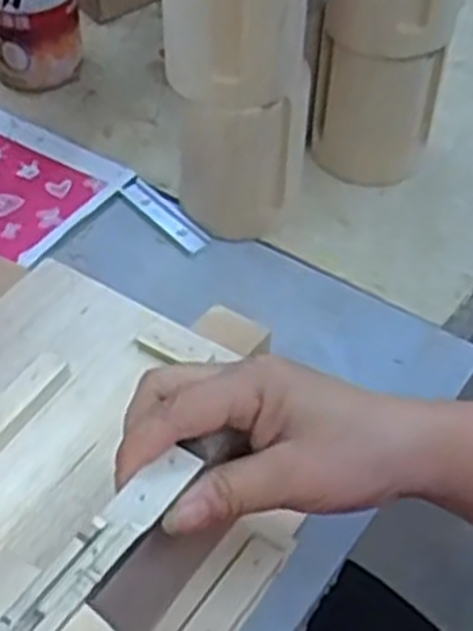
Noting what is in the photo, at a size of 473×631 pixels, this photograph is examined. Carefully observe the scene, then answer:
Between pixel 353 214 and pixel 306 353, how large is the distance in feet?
0.416

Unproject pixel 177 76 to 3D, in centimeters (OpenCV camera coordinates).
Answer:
(-3.4, -13.5, 52.5)

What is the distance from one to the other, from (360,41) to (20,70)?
0.874 feet

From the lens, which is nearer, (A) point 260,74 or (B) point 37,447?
(B) point 37,447

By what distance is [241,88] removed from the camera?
0.517m

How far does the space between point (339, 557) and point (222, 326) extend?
0.139m

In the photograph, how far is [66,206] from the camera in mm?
615

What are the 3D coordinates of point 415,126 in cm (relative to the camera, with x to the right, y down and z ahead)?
(11.3, -12.0, 60.0)

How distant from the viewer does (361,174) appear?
634mm

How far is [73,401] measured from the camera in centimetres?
46.8

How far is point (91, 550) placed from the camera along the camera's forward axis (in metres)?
0.318

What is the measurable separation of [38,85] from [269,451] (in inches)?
17.57

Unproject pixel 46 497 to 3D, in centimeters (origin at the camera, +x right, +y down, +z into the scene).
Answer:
(-9.0, 8.6, 43.2)

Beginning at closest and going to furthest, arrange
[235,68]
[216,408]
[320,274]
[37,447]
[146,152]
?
[216,408], [37,447], [235,68], [320,274], [146,152]

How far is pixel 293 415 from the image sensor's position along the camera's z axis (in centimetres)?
34.3

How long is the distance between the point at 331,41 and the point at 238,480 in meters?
0.332

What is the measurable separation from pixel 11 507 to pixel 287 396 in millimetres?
161

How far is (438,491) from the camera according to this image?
35.7 centimetres

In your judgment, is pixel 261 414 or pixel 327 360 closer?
pixel 261 414

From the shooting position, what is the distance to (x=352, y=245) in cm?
59.6

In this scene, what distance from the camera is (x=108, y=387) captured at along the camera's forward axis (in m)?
0.472

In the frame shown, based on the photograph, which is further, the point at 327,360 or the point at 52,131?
the point at 52,131

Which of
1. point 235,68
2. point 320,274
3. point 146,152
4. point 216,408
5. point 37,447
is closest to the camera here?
point 216,408
